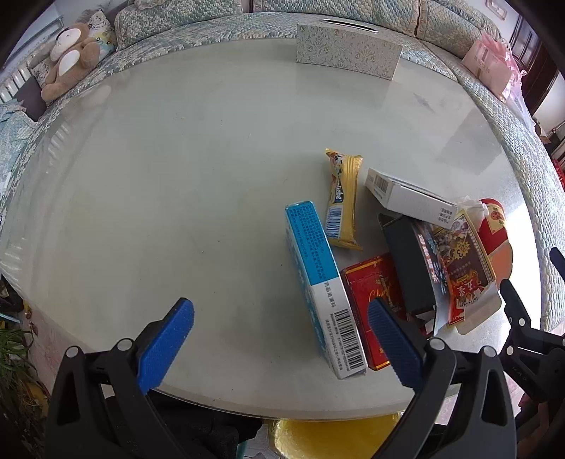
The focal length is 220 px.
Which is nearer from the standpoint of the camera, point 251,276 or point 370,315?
point 370,315

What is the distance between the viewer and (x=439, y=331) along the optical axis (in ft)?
0.52

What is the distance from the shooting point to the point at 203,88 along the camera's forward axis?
11.29 inches

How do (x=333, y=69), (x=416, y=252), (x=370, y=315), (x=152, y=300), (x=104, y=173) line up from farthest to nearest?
(x=333, y=69), (x=104, y=173), (x=152, y=300), (x=416, y=252), (x=370, y=315)

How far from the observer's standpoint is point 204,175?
8.72 inches

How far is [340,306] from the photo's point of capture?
11.5cm

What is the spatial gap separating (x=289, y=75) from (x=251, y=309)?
0.36 metres

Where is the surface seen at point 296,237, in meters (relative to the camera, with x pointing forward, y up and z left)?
(0.130, 0.000, -0.010)

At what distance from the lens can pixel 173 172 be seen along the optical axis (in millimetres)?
225

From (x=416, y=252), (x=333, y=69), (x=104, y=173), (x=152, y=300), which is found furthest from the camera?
(x=333, y=69)

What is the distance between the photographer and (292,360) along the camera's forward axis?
161 millimetres

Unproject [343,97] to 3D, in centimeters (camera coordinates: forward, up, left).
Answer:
(26.6, 20.9, -9.5)

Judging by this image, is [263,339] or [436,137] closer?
[263,339]

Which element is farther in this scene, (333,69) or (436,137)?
(333,69)

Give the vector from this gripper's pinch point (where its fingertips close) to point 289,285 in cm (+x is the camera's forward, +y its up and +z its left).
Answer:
(5.1, -0.6, -0.8)

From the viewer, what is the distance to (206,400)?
0.15 m

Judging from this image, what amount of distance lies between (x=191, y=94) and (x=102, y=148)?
0.594 ft

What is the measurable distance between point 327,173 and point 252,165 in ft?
0.27

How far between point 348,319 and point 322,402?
10.3cm

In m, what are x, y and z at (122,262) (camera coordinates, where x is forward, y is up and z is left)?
(0.191, -0.027, 0.172)

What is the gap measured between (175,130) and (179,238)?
0.17m

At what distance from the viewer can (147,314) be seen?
174mm

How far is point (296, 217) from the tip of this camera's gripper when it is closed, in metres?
0.05

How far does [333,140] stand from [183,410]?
33.5 centimetres

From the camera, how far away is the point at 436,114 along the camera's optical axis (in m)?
0.26

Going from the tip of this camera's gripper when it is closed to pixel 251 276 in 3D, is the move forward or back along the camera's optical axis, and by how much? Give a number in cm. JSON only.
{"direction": "forward", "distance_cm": 5.4}

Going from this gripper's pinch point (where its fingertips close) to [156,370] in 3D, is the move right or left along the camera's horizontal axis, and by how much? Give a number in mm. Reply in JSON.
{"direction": "left", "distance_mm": 51}
